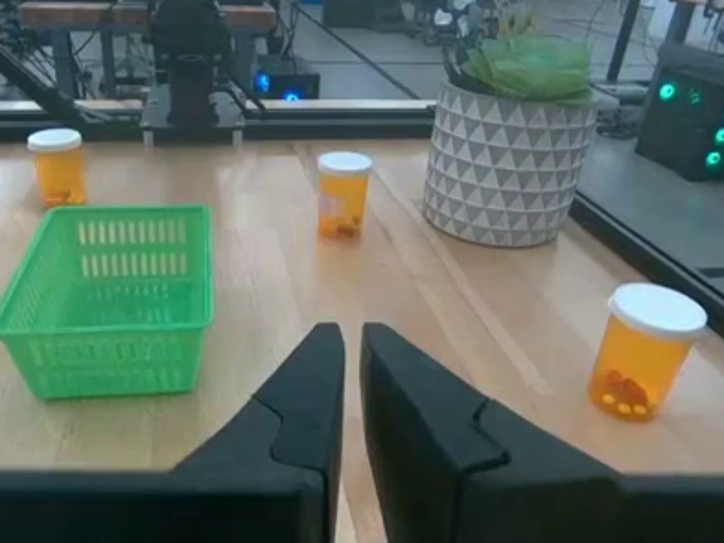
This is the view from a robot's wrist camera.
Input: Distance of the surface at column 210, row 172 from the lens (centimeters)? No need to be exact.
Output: 63
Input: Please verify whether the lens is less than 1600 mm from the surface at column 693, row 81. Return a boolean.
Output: False
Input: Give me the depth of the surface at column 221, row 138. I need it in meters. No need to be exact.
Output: 0.72
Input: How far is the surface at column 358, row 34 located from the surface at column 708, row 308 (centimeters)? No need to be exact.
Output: 410
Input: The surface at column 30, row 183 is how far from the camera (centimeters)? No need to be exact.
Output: 57
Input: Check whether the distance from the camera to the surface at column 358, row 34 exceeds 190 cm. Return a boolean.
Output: True
